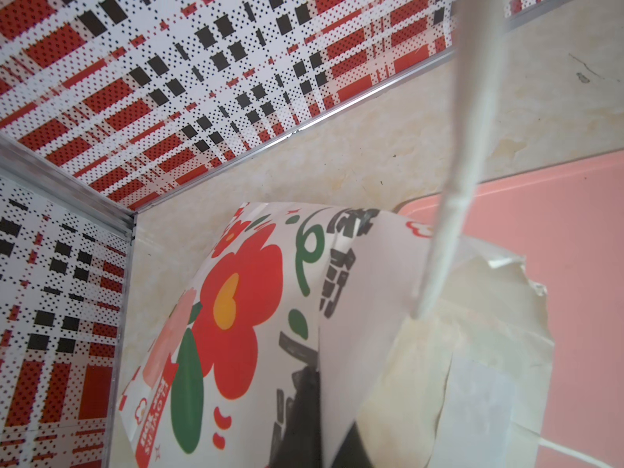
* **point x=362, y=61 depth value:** 18.4 inches.
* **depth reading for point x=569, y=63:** 14.0 inches.
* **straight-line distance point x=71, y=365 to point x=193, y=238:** 9.2 inches.
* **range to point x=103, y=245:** 19.9 inches.
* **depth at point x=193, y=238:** 17.5 inches.
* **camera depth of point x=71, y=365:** 15.3 inches.
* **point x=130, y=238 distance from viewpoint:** 21.7 inches.
